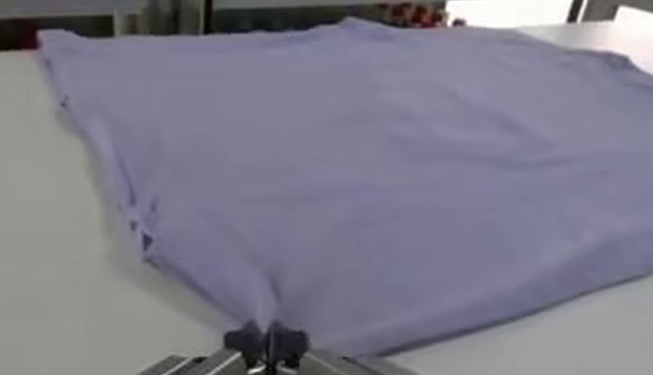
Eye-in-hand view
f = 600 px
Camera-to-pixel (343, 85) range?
Approximately 49.5 centimetres

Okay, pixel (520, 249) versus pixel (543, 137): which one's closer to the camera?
Pixel (520, 249)

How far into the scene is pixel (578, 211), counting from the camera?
Approximately 36.3 centimetres

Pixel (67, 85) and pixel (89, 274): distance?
Approximately 21.2 centimetres

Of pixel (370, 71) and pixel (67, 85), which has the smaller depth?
Pixel (67, 85)

